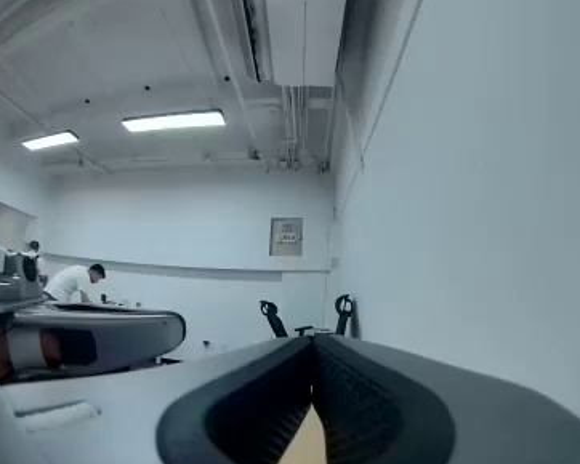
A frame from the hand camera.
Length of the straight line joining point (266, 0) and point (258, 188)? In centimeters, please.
247.2cm

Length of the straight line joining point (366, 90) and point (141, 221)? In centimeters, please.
350.0cm

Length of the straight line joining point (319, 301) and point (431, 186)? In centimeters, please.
257.5cm

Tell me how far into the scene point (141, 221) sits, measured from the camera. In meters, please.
3.447m

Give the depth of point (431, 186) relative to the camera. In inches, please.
27.2in

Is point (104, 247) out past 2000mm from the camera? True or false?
true

